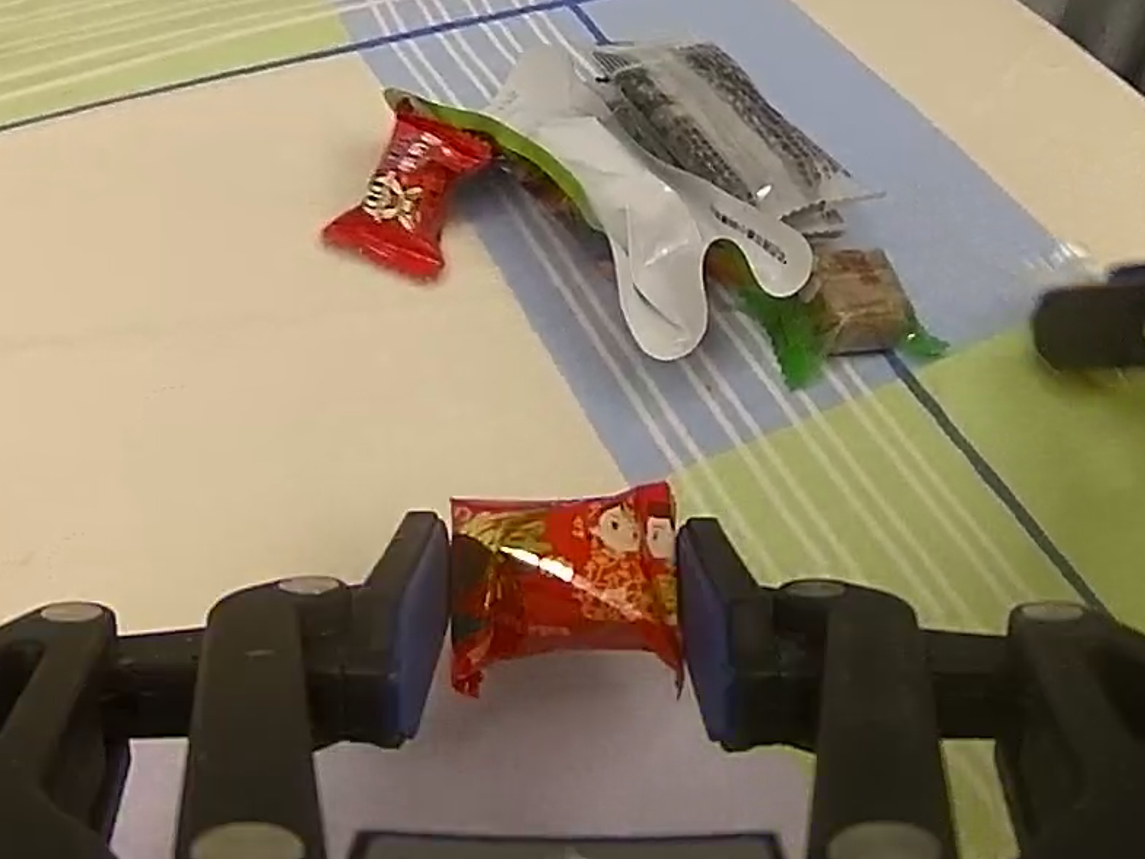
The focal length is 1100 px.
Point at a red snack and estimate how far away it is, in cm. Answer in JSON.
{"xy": [396, 225], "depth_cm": 24.9}
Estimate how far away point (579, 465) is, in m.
0.214
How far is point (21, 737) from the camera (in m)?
0.070
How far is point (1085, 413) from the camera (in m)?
0.235
